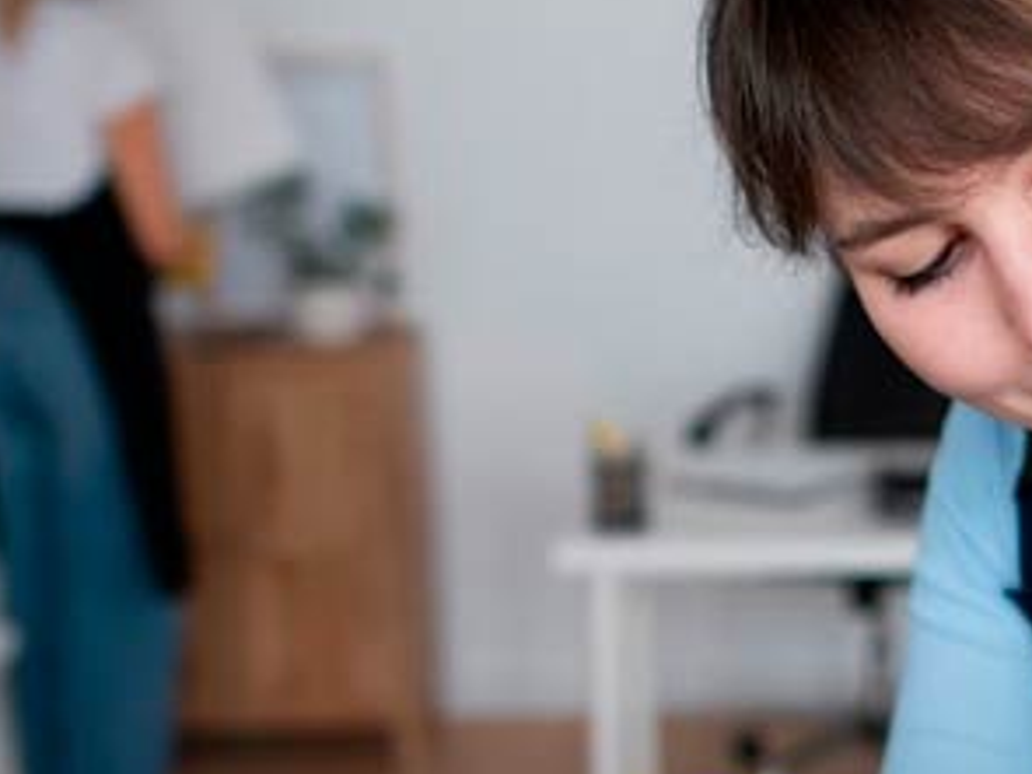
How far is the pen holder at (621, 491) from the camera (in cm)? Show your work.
Edges: (623, 451), (623, 533)
Actual size ≈ 9.5 cm
Size in the image = 533 - 451 = 82 px
Focal length ≈ 1810 px
Distance from the camera = focal length · actual size / size in the image = 1810 · 9.5 / 82 = 209.7 cm
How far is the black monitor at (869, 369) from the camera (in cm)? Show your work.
Edges: (839, 280), (839, 442)
Actual size ≈ 23.8 cm
Size in the image = 442 - 280 = 162 px
Distance from the camera = focal length · actual size / size in the image = 1810 · 23.8 / 162 = 265.9 cm
